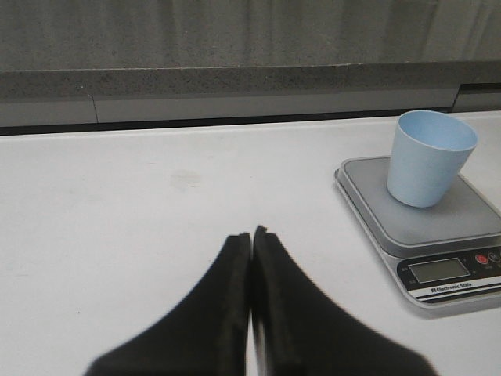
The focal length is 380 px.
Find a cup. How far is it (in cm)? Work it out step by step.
Location: (429, 160)
Opposite edges: (420, 207), (441, 112)
Apparent size = sqrt((441 - 420)**2 + (207 - 112)**2) = 97 px
Actual size ~ 10.2 cm
Depth = focal length * actual size / apparent size = 380 * 10.2 / 97 = 40.0 cm
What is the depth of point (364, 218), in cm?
42.0
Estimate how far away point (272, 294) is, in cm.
8.2
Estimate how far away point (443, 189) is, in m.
0.395
